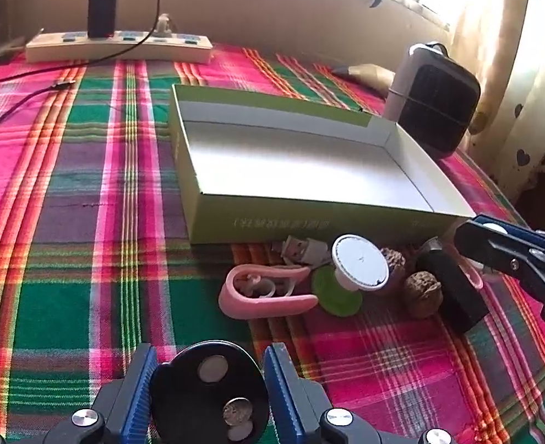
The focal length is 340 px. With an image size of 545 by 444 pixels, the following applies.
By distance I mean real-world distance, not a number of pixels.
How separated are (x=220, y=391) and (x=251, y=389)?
0.011 m

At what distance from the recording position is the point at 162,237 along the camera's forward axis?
0.584 feet

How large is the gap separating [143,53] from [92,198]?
29.2 centimetres

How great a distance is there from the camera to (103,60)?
36.5 cm

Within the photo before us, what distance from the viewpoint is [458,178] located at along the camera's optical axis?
1.363ft

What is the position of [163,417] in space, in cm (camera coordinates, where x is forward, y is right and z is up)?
(9.2, -3.3, -6.2)

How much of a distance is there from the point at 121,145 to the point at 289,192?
12.9 centimetres

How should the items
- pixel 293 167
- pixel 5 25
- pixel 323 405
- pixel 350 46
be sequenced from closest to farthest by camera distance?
pixel 323 405
pixel 293 167
pixel 5 25
pixel 350 46

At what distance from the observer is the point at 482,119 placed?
53.5 centimetres

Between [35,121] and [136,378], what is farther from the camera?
[35,121]

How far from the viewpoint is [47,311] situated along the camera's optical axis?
0.126 metres

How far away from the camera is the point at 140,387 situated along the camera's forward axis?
8.3cm

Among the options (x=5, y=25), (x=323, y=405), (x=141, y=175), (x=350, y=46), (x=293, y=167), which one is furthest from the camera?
(x=350, y=46)

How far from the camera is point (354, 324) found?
179mm

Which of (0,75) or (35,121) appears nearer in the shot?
(35,121)

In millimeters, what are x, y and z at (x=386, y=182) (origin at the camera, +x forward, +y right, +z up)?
(311, 109, 39)

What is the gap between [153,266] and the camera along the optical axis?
0.164m

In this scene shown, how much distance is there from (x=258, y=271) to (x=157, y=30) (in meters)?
0.406

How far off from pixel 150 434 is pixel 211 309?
0.220 ft

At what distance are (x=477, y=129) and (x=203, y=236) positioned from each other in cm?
60.2

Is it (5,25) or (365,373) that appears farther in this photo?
(5,25)

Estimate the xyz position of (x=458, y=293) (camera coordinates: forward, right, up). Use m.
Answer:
(0.197, 0.125, -0.041)

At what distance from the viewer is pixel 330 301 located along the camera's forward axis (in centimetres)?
17.7
